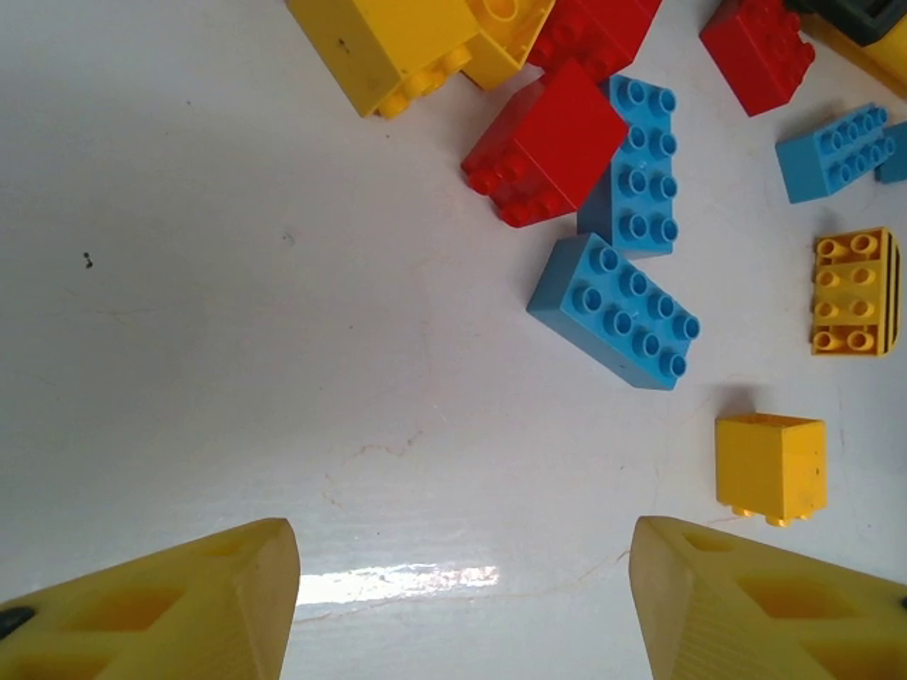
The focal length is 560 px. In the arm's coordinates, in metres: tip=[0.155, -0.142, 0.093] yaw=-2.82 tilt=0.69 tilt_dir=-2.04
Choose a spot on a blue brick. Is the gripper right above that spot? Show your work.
Blue brick: pixel (617, 309)
Where the gripper would land: (320, 462)
Offset right in the image ~ 0.101 m
Offset up in the image ~ 0.047 m
Image right, in the arm's axes = (cos(yaw), sin(yaw)) = (cos(-2.82), sin(-2.82)) = (-0.949, -0.316)
Image up, in the arm's axes = (-sin(yaw), cos(yaw)) = (0.316, -0.949)
Move = offset right * image right + offset up * image up = 0.101 * (-0.949, -0.316) + 0.047 * (0.316, -0.949) = (-0.081, -0.077) m
Target = tip + move = (0.155, -0.142) + (-0.081, -0.077) = (0.074, -0.219) m
Length of the move = sqrt((-0.081)**2 + (-0.077)**2) = 0.112 m
Lined up (within 0.02 m)? 0.112 >= 0.02, so no
